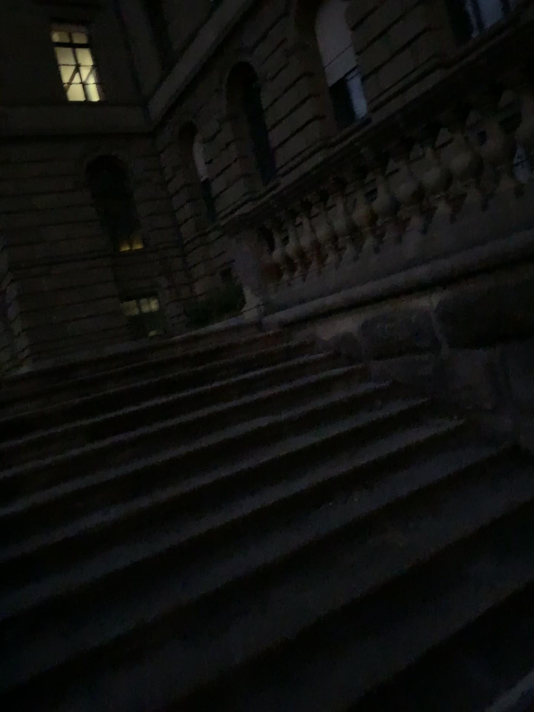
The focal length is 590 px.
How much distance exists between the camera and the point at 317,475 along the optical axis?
3387 millimetres

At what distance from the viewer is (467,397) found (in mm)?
3922

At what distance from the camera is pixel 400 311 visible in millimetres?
4316

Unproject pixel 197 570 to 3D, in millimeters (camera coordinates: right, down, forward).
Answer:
(-318, 1037, 2754)

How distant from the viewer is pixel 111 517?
311 cm

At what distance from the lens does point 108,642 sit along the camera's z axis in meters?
2.34

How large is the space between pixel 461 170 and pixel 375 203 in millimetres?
870

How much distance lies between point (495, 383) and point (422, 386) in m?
0.57

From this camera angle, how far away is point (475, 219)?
12.5ft

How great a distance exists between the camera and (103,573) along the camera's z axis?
8.90ft

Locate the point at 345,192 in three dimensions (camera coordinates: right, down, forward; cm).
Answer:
(67, -132, 497)

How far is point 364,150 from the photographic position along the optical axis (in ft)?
14.7

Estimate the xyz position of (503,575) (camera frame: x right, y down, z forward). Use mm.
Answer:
(1059, 1013, 2625)

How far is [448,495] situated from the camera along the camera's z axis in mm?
3311

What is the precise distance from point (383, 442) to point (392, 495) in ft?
1.66
